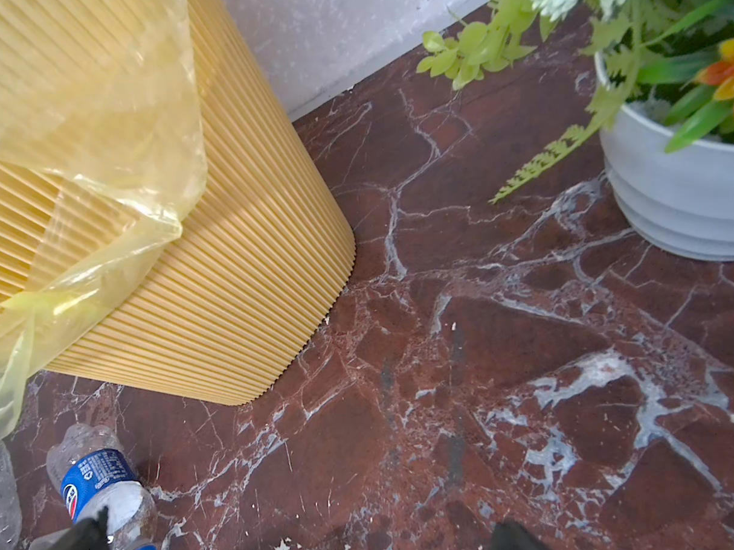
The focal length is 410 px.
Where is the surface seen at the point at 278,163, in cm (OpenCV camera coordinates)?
(-5.4, -6.1, 23.8)

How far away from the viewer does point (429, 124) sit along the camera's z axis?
15.35 inches

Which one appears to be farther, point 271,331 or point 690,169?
point 271,331

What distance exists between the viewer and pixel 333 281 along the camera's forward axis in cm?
32.8

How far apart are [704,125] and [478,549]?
218 millimetres

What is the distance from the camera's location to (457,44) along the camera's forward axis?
0.27 metres

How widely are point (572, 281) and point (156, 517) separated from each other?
1.220 feet

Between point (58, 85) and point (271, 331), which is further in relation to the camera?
point (271, 331)

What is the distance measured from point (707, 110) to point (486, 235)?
153mm

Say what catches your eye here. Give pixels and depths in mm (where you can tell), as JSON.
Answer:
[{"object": "flower pot", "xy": [731, 189], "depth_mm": 192}, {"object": "bin", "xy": [167, 254]}]

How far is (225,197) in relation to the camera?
0.21 m

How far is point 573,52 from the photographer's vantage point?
14.33 inches

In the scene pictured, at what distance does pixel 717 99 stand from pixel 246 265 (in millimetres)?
215

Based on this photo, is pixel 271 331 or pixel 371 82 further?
pixel 371 82

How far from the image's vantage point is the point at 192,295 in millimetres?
218

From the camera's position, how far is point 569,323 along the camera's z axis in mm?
281

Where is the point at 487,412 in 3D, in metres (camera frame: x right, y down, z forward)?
(0.074, 0.083, 0.274)

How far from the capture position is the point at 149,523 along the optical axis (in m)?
0.32
